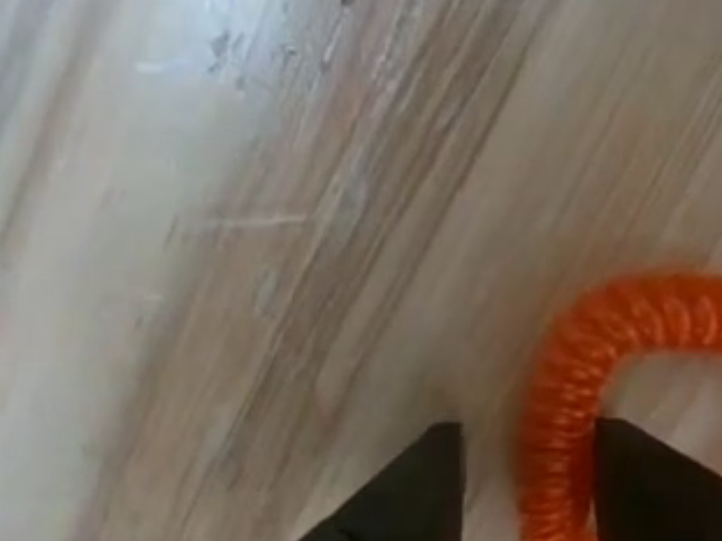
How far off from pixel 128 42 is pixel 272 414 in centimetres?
4.7

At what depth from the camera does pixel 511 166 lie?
0.293ft

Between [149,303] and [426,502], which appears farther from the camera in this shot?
[149,303]

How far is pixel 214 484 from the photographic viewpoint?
0.102 m

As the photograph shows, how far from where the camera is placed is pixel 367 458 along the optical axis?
0.326ft

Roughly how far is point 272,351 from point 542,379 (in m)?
0.034

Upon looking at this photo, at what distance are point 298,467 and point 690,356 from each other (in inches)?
2.10

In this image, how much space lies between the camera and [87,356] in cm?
9.9

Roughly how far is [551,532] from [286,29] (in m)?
0.070

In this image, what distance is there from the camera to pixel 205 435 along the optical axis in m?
0.100

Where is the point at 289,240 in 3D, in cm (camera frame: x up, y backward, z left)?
(0.4, -9.4, 0.8)

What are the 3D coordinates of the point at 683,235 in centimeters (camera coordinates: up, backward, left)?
(0.4, -8.9, -4.0)

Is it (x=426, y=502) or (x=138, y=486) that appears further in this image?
(x=138, y=486)

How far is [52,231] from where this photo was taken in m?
0.096

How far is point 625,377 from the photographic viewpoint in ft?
0.304

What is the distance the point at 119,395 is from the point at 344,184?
40 mm

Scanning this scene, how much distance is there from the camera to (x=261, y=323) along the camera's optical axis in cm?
9.6

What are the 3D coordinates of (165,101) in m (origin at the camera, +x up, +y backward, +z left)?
(0.019, -0.091, 0.022)

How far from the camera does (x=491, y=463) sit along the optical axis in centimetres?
9.8
